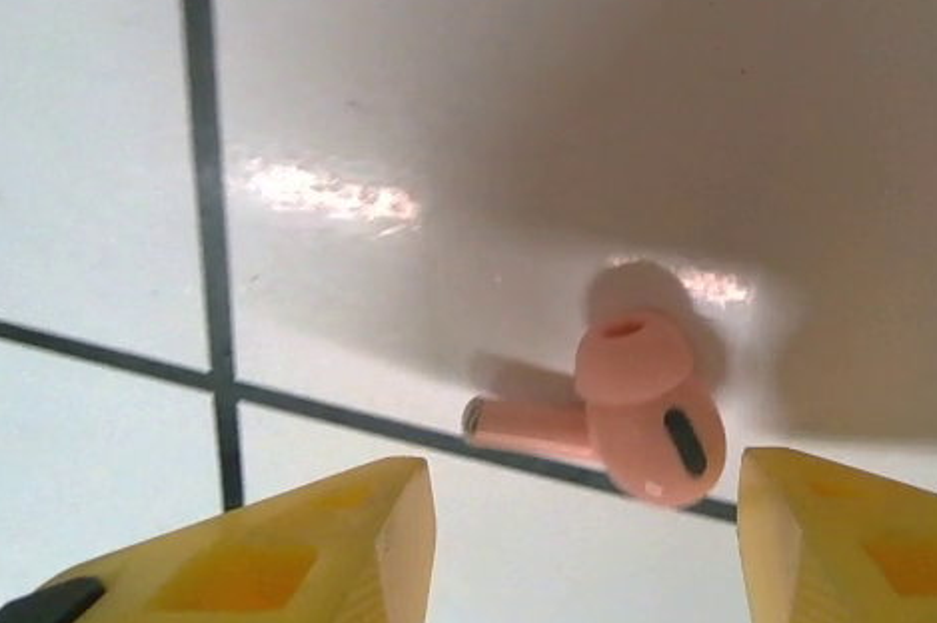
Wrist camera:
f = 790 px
### If every pixel's x is replaced by image width minus x, does the white tile seen at (60, 228) then sit to the right or left of the pink earbud seen at (648, 418)?
right

### Which should a helper touch first if told to work through the objects from right to left in this photo, the white tile seen at (60, 228) or the pink earbud seen at (648, 418)?
the pink earbud

### Which is safer from a crop that removes the top part of the photo, the white tile seen at (60, 228) or the pink earbud seen at (648, 418)?
the pink earbud

